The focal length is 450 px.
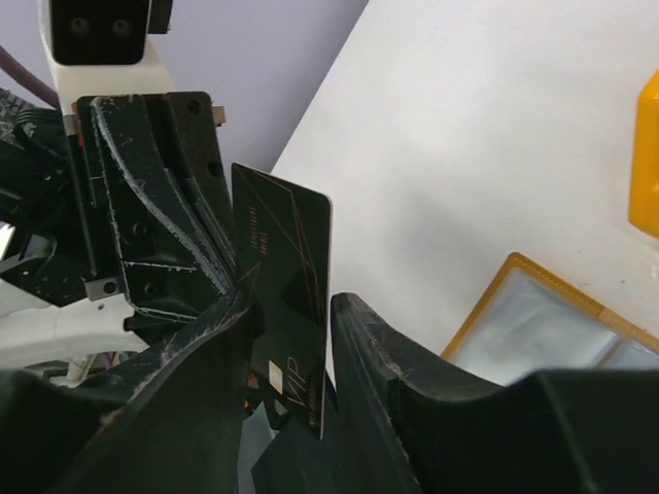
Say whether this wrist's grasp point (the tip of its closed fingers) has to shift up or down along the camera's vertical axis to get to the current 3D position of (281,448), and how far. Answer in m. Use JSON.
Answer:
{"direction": "down", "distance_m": 0.169}

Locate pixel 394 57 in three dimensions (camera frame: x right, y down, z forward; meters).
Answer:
(0.068, -0.199, 0.469)

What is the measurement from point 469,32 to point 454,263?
209 millimetres

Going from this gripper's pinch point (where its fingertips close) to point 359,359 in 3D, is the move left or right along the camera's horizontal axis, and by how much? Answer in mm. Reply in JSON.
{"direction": "right", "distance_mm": 19}

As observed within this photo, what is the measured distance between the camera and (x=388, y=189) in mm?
408

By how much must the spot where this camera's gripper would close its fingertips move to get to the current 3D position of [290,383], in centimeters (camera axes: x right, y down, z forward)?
(0.0, 3.0, 0.5)

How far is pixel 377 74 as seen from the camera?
0.485m

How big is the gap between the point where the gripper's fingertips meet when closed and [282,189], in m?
0.039

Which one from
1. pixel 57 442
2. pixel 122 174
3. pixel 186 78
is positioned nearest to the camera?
pixel 57 442

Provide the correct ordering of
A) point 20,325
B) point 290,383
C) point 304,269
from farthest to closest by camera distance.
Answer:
point 20,325, point 290,383, point 304,269

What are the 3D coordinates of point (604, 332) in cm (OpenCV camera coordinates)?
(13.8, 4.3, 23.2)

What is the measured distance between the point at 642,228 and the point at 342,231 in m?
0.274

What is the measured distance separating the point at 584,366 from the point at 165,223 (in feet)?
0.710

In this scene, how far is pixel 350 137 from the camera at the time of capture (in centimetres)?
49.0

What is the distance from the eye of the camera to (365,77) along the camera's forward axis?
0.505 metres

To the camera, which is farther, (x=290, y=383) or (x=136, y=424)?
(x=290, y=383)

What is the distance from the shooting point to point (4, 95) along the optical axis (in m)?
0.230

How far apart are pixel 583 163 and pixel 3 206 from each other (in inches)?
13.53

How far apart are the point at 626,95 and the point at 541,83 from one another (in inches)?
2.38

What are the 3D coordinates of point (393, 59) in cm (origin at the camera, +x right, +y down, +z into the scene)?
(6.7, -19.7, 47.0)

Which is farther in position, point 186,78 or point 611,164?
point 186,78

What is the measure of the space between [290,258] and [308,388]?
4.5 cm

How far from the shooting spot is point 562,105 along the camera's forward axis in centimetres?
29.2

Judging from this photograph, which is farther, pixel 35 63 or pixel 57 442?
pixel 35 63

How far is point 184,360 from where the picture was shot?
8.3cm

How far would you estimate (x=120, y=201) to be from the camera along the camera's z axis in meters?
0.195

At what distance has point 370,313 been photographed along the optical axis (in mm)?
120
